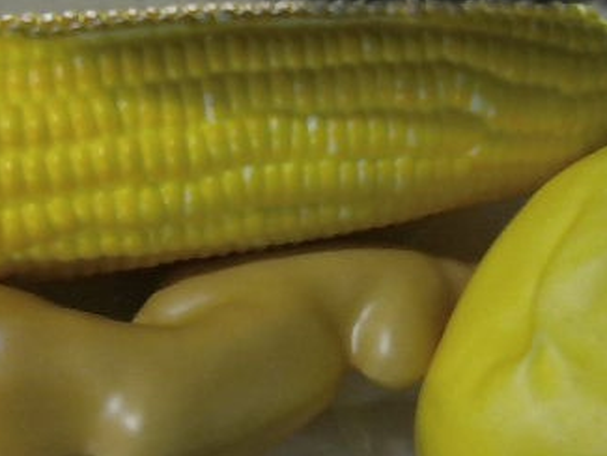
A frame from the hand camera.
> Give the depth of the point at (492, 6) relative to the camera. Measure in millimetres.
Around 172 mm.
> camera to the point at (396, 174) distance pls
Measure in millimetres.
Looks like 163 mm.
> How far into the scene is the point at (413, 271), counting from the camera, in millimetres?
Close to 173 mm.
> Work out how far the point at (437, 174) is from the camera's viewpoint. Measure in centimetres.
Depth: 16.6 cm.
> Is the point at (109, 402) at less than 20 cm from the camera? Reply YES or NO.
YES
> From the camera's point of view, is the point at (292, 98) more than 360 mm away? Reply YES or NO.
NO
